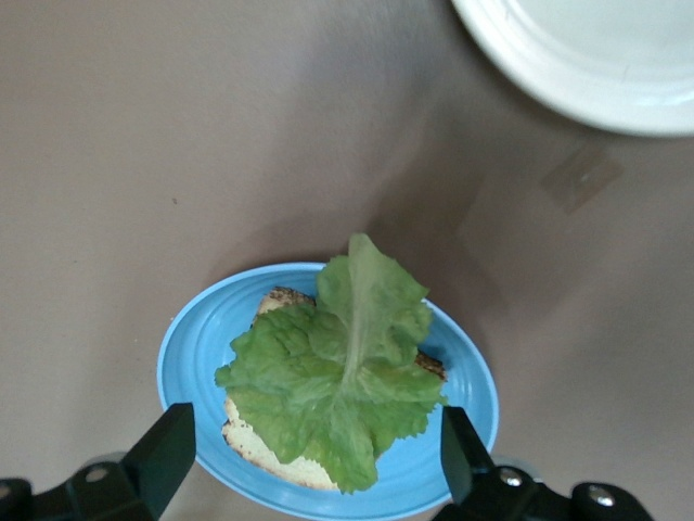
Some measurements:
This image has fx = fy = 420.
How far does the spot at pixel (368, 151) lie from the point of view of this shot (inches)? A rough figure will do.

Around 8 inches

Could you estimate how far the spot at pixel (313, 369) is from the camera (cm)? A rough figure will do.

Around 24 centimeters

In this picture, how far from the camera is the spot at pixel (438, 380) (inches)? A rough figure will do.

Around 8 inches

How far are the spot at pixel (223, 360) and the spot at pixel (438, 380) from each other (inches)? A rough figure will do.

Around 5 inches

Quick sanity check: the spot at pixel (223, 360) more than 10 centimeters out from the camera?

Yes

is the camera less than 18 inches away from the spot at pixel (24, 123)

Yes

